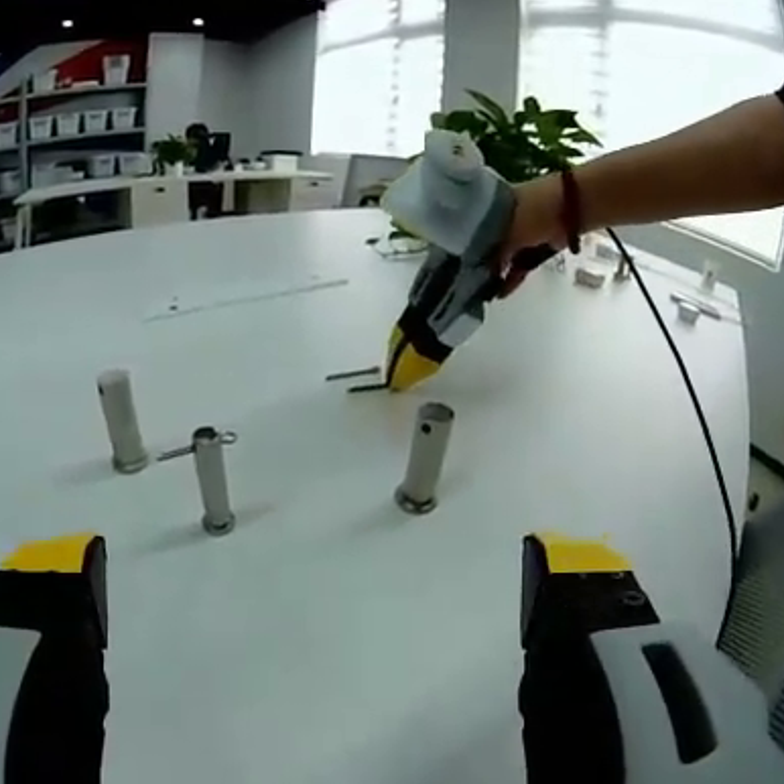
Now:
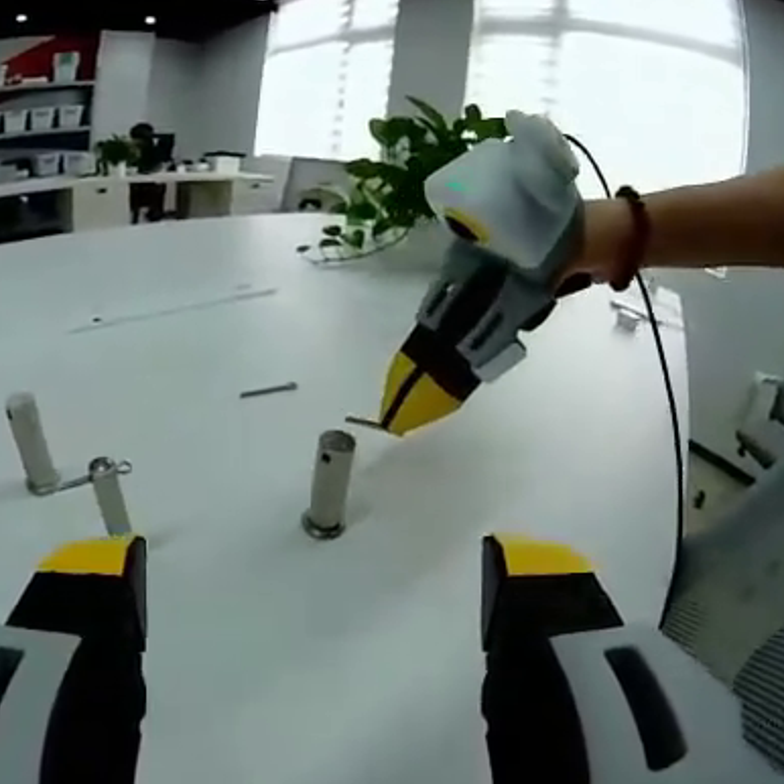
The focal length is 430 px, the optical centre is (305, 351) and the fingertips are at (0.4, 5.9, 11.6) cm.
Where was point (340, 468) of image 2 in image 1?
[438, 439]
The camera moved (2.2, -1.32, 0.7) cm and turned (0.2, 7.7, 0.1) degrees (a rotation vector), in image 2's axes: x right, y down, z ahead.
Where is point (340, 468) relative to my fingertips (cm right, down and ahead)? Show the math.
Same point in image 1: (438, 439)
Lens distortion: too large to triangulate
Depth by eye ≈ 21.2 cm
Right of the camera ≈ 1.8 cm
Down from the camera ≈ 5.9 cm
From the fingertips = (right, down, depth) − fingertips = (1.8, 5.9, 21.2) − (0.4, 5.9, 11.6) = (1.4, 0.0, 9.6) cm
Would the fingertips close on that exact spot? no
